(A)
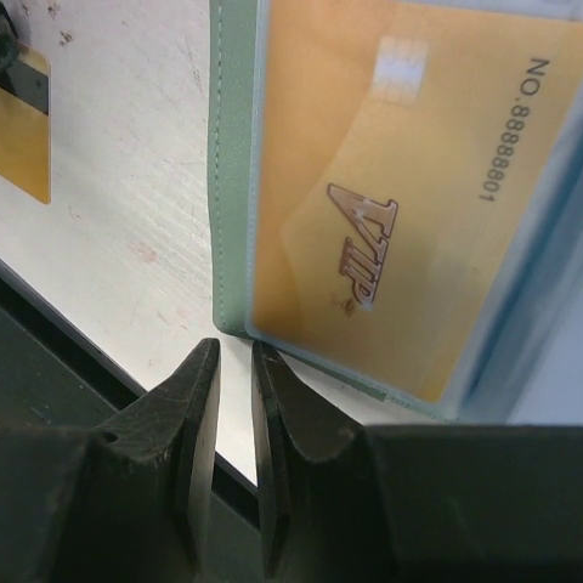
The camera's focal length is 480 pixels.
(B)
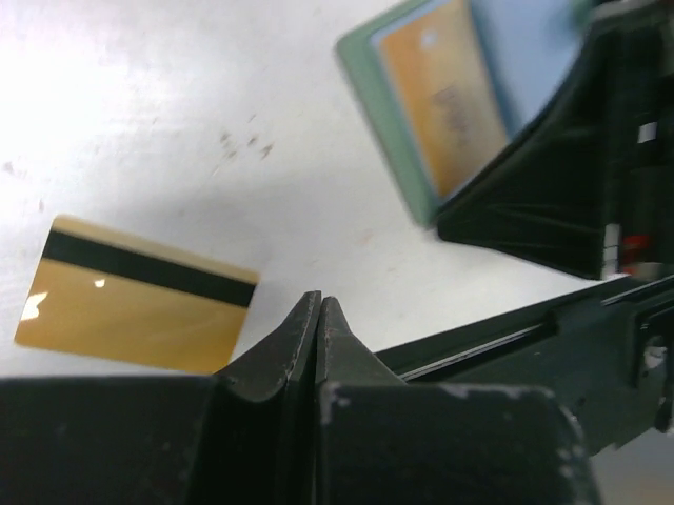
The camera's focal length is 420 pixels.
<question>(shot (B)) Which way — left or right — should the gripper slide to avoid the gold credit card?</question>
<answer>right</answer>
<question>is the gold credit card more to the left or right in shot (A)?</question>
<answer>right</answer>
